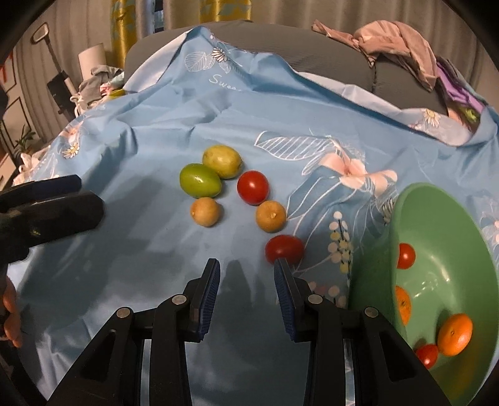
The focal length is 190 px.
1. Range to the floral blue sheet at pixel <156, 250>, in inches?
Roughly 6.1 inches from the viewpoint.
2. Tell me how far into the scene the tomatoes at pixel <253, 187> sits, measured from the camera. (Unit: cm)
17.4 centimetres or so.
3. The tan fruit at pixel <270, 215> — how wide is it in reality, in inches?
I'd put it at 1.0 inches.
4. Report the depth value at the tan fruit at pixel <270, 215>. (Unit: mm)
The depth is 157 millimetres.
